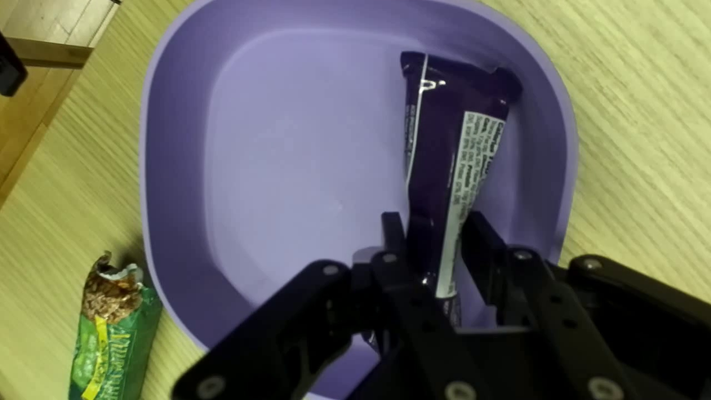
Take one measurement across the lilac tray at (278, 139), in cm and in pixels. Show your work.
Actual span ≈ 18.5 cm
Opposite edges: (140, 174), (575, 174)
Span in pixels = 575 - 140 = 435 px
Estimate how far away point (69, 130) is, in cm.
23.5
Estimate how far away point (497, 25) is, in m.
0.14
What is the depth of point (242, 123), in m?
0.20
